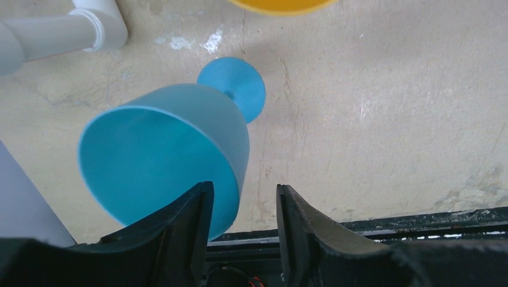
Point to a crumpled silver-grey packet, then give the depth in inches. There isn't a crumpled silver-grey packet in this view.
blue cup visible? Yes.
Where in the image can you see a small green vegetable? There isn't a small green vegetable in this view.
